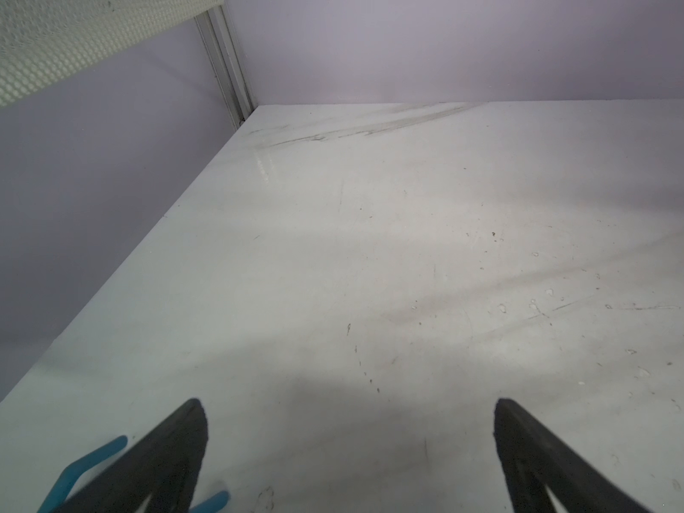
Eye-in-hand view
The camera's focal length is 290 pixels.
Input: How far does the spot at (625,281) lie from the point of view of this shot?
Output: 0.174 metres
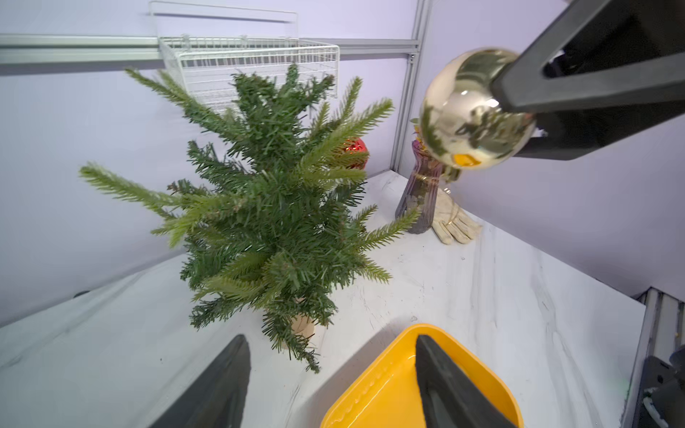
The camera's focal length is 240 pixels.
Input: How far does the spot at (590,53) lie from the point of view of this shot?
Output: 0.111 metres
